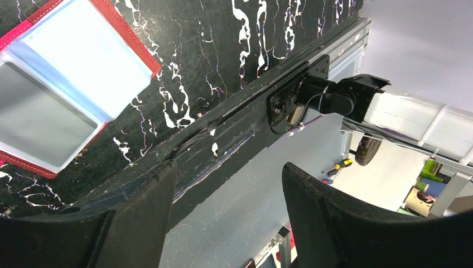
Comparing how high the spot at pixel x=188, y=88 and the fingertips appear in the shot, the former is higher.
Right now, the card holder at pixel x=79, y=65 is 0.164 m from the gripper tips.
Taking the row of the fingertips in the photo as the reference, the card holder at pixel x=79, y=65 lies above it.
